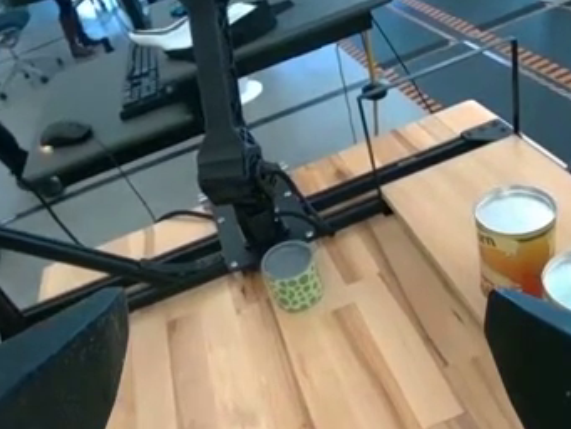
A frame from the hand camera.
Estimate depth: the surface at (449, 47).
around 2.9 m
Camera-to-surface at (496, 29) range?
around 3.0 m
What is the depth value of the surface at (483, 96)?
around 2.5 m
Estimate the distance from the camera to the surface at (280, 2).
around 1.1 m
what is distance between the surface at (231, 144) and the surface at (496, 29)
around 2.8 m
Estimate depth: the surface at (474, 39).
around 3.0 m
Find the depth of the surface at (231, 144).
around 0.6 m
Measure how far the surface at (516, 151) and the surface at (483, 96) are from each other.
around 1.9 m
